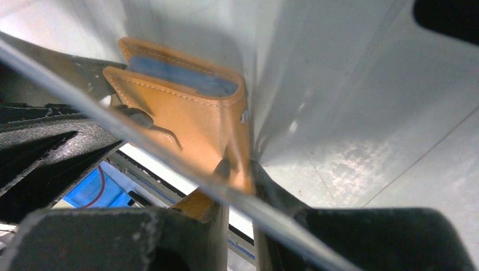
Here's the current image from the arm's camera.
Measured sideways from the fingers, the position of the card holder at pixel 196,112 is 2.1 centimeters left.
